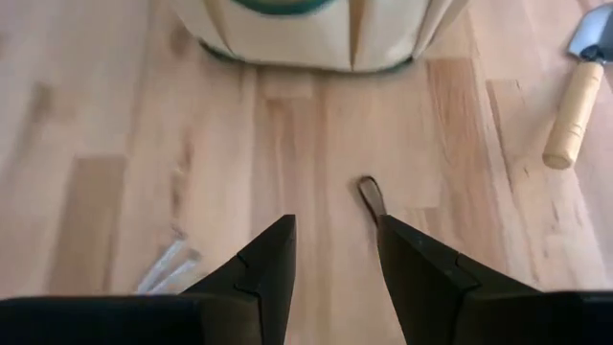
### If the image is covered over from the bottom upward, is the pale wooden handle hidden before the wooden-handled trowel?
yes

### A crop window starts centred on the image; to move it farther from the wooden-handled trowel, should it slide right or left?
left

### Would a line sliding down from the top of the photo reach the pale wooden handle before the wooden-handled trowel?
no

